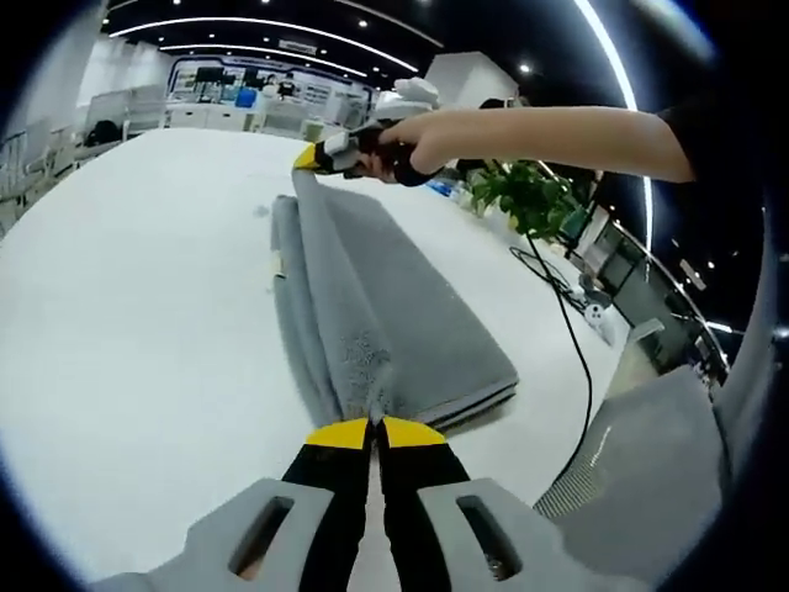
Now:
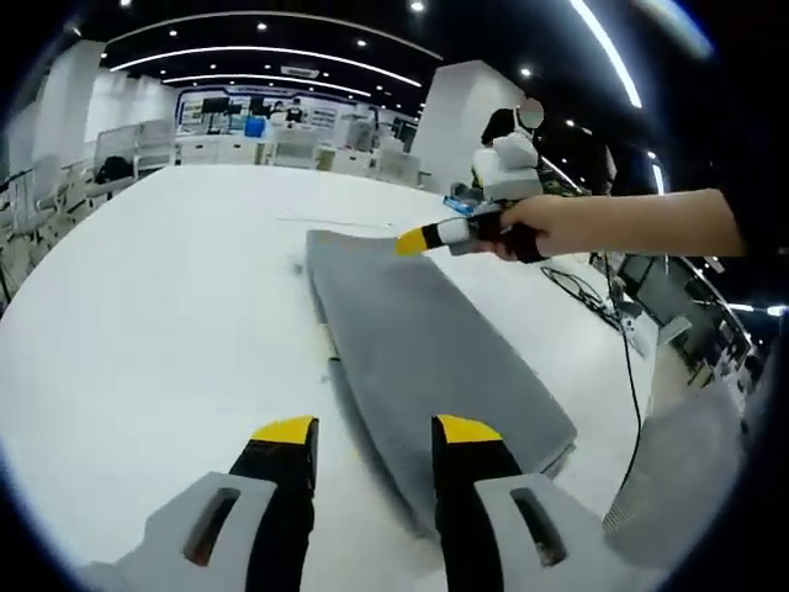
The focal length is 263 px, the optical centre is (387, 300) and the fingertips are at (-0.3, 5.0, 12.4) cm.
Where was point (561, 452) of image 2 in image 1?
[498, 391]
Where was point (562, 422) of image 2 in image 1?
[505, 367]
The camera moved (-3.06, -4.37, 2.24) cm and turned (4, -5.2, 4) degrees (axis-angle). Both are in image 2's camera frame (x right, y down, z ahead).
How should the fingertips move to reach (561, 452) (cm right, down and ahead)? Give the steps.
Match in image 1: (498, 391)
Lens distortion: too large to triangulate
Depth by eye ≈ 15.2 cm
Right of the camera ≈ 14.3 cm
Down from the camera ≈ 12.5 cm
From the fingertips = (right, down, depth) - fingertips = (14.3, 12.5, 15.2) - (-0.3, 5.0, 12.4) = (14.6, 7.5, 2.8) cm
Is that point where the fingertips would close? no
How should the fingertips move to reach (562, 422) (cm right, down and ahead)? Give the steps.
Match in image 1: (505, 367)
Lens distortion: too large to triangulate
Depth by eye ≈ 18.0 cm
Right of the camera ≈ 16.1 cm
Down from the camera ≈ 11.2 cm
From the fingertips = (right, down, depth) - fingertips = (16.1, 11.2, 18.0) - (-0.3, 5.0, 12.4) = (16.4, 6.2, 5.6) cm
Is that point where the fingertips would close? no
